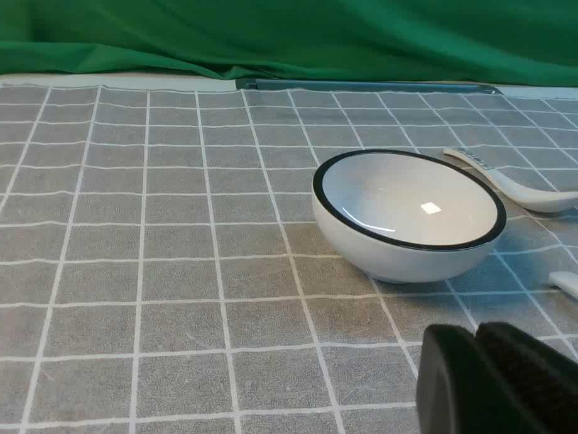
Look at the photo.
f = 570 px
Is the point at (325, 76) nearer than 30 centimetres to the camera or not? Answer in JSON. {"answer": false}
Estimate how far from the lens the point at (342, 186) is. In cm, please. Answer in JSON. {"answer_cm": 37.0}
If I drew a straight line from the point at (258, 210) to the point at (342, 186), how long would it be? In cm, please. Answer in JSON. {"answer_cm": 7.0}
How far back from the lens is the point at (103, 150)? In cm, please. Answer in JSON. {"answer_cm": 45.5}
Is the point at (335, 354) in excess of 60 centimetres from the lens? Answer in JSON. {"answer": false}
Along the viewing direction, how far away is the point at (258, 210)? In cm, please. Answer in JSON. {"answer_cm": 40.9}
